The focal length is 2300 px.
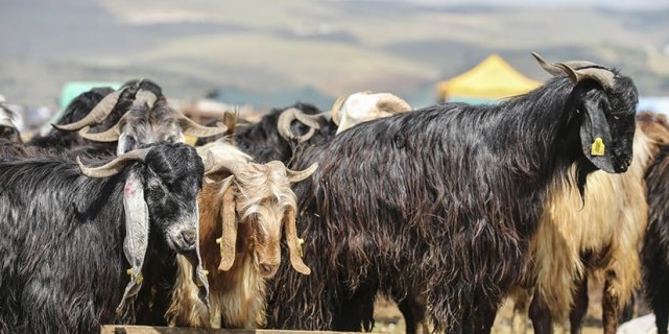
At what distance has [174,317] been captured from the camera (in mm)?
15711

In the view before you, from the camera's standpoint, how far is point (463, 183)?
52.2 feet

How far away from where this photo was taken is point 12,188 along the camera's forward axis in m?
15.0

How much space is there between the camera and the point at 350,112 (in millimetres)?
20453

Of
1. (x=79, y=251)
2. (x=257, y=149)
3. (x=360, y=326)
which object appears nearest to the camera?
(x=79, y=251)

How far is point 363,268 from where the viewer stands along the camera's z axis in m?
16.4

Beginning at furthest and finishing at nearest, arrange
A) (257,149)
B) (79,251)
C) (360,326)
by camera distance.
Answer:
(257,149) → (360,326) → (79,251)

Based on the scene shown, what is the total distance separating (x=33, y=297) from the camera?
566 inches

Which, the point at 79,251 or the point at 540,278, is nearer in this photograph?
the point at 79,251

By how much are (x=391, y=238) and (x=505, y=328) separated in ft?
33.5

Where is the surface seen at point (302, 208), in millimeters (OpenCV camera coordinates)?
(-237, 302, 16844)

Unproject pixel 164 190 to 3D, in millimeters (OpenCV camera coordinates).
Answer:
(-1047, 145, 14164)

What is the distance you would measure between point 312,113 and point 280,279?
732 centimetres

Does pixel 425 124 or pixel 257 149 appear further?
pixel 257 149

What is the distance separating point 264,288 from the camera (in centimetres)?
1623

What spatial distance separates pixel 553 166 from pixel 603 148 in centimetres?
74

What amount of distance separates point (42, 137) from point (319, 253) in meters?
6.61

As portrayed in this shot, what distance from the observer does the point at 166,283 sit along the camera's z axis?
1571 cm

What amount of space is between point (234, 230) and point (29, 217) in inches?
53.2

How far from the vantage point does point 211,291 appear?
15938 mm

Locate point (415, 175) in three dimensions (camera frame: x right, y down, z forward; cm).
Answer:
(57, 6, 1622)

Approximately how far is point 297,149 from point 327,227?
4.14 meters
